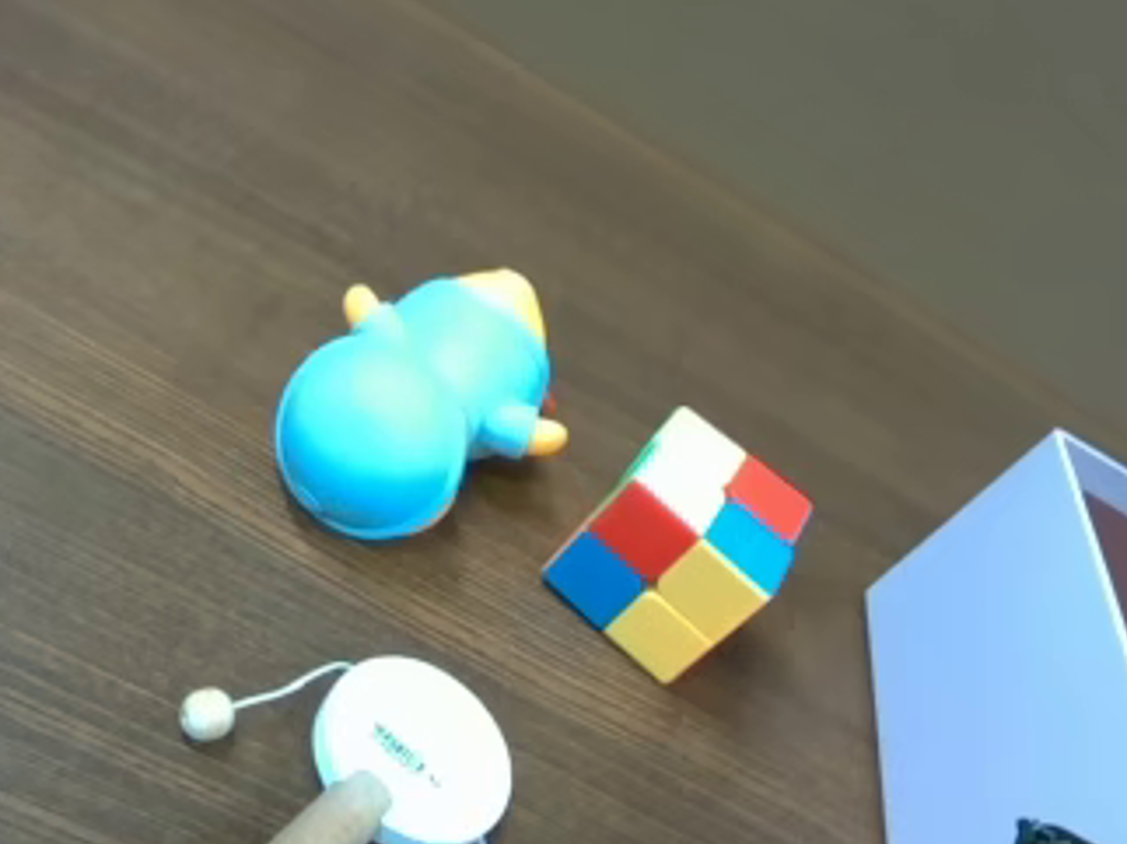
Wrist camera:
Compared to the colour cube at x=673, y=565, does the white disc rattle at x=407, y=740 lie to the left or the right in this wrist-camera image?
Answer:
left
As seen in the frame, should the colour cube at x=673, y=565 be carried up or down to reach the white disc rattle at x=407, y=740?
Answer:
down
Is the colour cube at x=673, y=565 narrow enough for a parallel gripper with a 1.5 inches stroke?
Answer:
No
